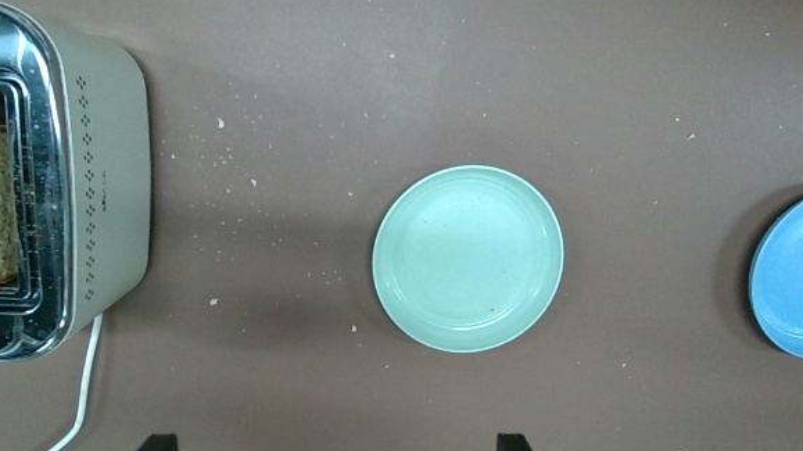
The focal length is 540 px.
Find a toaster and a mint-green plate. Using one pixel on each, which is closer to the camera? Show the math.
Toaster: at (65, 90), depth ≈ 35.8 cm
Mint-green plate: at (469, 243), depth ≈ 56.3 cm
Compare the depths: 35.8 < 56.3
Answer: toaster
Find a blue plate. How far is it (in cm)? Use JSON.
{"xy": [780, 283], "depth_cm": 58.9}
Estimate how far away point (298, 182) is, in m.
0.546
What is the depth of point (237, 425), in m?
0.600
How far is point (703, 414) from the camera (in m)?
0.631
